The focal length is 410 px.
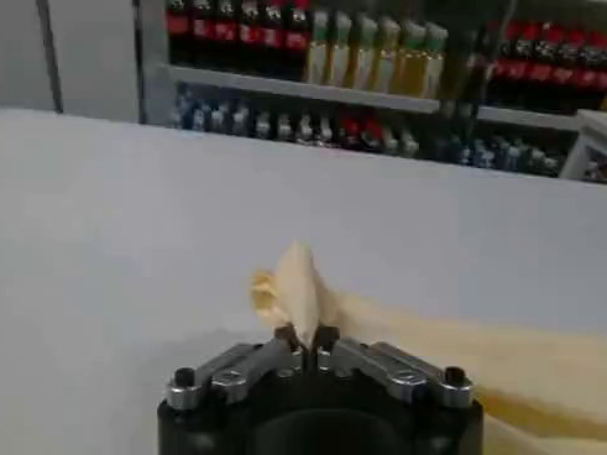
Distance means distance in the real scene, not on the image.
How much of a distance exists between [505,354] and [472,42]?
1103 millimetres

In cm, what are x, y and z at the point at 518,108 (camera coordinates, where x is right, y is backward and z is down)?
(68.1, -133.1, -37.8)

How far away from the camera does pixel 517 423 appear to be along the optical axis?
0.831ft

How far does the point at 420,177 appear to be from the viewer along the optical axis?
0.561 meters

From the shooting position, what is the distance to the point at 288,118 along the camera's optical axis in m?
1.450

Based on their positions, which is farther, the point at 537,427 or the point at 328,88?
the point at 328,88

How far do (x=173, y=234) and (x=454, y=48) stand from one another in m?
1.183

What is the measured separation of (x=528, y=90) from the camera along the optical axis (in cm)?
133.0

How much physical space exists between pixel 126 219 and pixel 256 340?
7.37 inches

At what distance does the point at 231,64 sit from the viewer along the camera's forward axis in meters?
1.261

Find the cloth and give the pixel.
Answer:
(297, 296)

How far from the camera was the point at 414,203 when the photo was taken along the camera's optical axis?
0.492 m

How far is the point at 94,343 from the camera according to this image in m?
0.249

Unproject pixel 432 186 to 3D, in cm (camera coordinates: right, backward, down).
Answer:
(16.7, -54.3, -5.4)

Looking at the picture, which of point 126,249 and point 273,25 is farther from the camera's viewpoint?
point 273,25

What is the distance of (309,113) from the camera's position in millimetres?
1510

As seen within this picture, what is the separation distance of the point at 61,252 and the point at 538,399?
35.8 cm

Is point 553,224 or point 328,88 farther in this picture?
point 328,88
